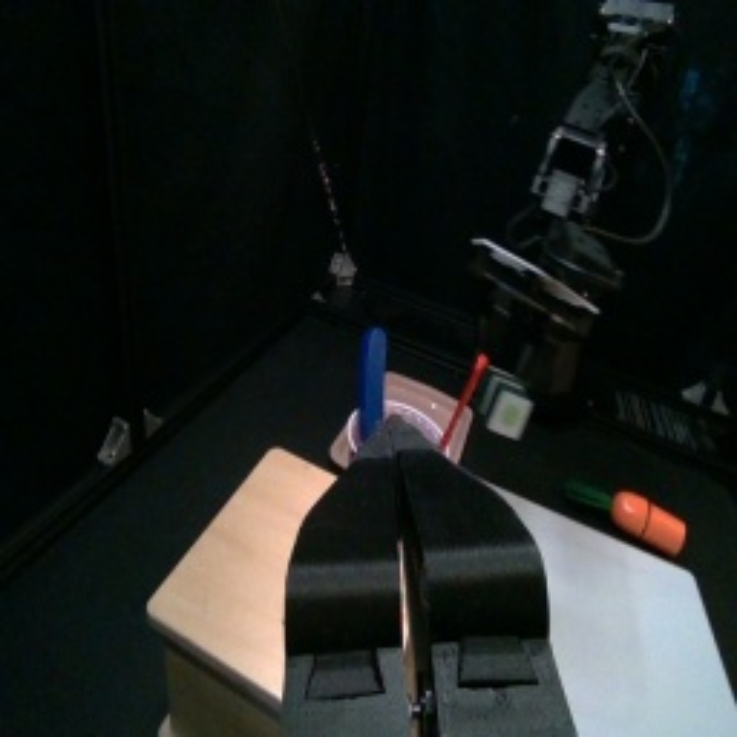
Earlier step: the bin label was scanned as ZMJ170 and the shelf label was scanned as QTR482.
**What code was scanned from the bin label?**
ZMJ170

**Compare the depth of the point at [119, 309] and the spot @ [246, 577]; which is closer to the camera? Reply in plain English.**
The closer one is the spot @ [246, 577].

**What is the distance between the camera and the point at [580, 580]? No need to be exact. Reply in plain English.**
43cm.

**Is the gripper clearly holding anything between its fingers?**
No, nothing can clearly be seen held between the gripper's fingers.

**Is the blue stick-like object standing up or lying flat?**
The blue object is standing roughly upright.

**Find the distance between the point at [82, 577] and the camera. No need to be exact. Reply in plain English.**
Depth: 36cm.

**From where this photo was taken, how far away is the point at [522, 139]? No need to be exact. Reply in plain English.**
Roughly 76cm from the viewpoint.

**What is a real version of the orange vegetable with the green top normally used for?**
It looks like a carrot, which is normally used as food.

